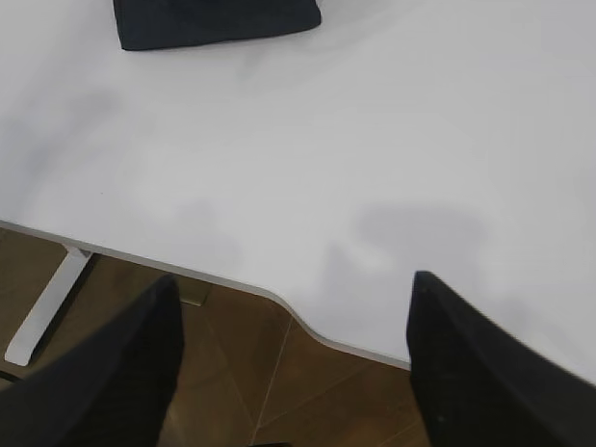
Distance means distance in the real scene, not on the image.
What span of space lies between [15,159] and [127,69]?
0.507 ft

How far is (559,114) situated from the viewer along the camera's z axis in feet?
1.512

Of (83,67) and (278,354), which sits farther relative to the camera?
(278,354)

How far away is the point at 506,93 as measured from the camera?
0.481 meters

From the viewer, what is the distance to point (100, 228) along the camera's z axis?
0.411 m

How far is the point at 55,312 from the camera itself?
1.119 m

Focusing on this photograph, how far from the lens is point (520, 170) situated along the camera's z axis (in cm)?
42.7

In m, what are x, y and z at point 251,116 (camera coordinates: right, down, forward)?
(-0.047, -0.110, 0.480)

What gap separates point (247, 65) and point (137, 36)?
4.97 inches

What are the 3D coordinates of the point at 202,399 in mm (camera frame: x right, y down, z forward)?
(-203, 373, 1026)

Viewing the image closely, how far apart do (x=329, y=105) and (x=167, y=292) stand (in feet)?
1.337

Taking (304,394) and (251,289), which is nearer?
(251,289)

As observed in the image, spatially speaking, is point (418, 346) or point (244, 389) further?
point (244, 389)

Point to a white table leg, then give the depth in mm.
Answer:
(44, 311), 1121 mm

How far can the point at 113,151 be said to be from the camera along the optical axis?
46.0 cm

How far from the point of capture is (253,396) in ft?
3.359

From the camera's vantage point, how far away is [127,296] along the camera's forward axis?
1174 mm

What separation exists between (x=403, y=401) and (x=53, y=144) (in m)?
0.842
